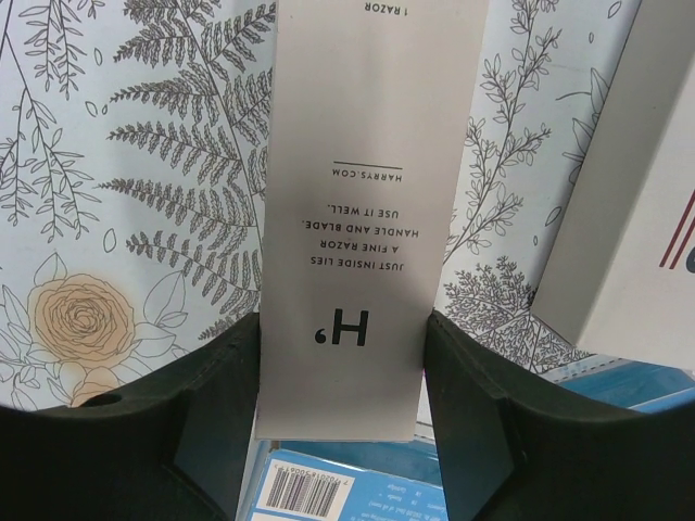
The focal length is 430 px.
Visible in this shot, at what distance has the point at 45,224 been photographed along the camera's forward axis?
6.07 inches

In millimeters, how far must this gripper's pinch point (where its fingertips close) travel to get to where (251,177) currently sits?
61

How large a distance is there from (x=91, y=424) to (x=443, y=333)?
9.0 centimetres

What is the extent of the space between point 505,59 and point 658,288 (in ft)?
0.303

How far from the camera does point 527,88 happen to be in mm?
151

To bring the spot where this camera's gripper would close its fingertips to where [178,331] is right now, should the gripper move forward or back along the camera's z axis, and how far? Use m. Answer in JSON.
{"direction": "forward", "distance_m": 0.020}

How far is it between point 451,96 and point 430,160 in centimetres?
1.8

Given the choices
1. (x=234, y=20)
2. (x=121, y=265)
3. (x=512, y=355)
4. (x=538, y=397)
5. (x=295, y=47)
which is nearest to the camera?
(x=538, y=397)

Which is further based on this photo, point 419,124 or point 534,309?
point 534,309

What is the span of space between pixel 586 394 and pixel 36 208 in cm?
22.6

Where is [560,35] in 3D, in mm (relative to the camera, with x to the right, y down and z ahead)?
(74, -80, 146)

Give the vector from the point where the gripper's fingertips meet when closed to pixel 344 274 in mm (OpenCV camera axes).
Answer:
(0, -16, -20)

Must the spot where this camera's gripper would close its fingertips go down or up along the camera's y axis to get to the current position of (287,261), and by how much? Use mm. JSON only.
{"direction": "up", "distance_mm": 20}

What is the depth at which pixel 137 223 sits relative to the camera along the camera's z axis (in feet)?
0.512

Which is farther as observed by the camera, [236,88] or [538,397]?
[236,88]

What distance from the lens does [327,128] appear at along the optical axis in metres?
0.117

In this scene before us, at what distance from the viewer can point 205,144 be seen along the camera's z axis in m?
0.150

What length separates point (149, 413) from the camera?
63 millimetres

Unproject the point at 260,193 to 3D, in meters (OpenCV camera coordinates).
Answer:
(-0.032, -0.026, 0.156)

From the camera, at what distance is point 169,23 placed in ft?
0.454

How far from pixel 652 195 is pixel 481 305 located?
2.76 inches

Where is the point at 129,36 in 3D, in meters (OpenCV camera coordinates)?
(-0.072, -0.075, 0.139)

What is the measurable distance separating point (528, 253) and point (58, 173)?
0.582ft

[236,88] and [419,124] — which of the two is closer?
[419,124]

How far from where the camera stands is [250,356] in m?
0.121

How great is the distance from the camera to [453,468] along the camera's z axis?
10.3cm

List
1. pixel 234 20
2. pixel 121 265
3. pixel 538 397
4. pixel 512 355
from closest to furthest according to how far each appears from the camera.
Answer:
pixel 538 397 → pixel 234 20 → pixel 121 265 → pixel 512 355
